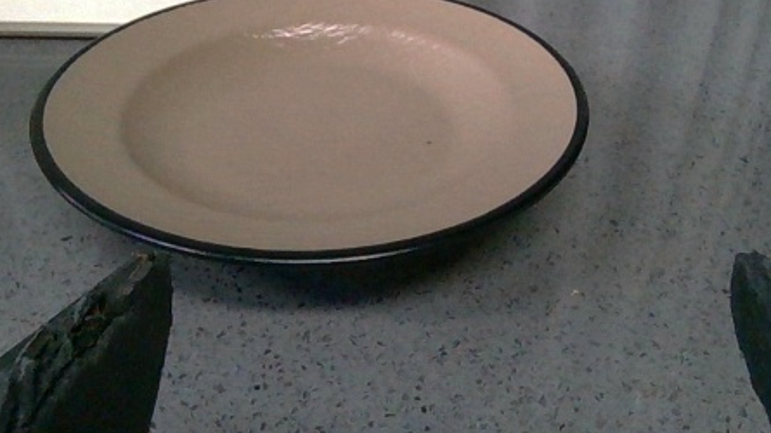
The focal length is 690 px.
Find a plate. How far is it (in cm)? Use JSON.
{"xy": [307, 122], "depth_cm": 32.3}
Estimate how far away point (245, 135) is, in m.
0.312
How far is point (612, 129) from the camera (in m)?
0.357
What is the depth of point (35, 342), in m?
0.077
